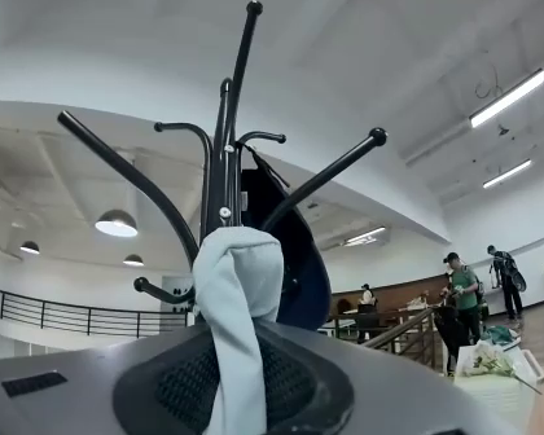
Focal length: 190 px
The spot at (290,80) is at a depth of 1933 millimetres.
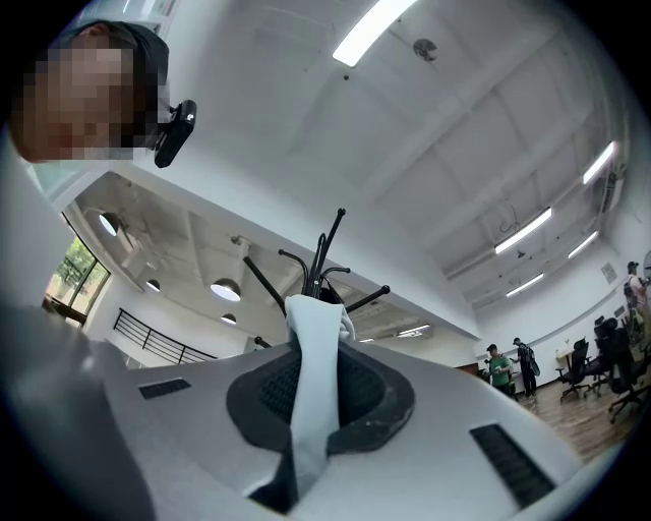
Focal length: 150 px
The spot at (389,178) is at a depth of 2089 millimetres.
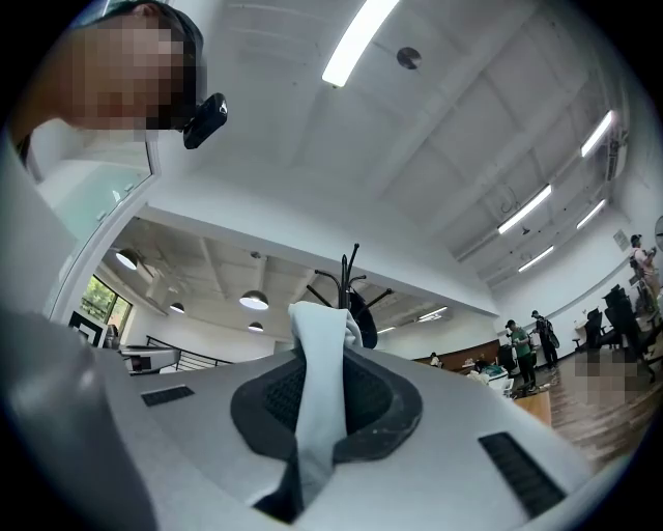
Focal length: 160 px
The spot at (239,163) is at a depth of 1656 millimetres.
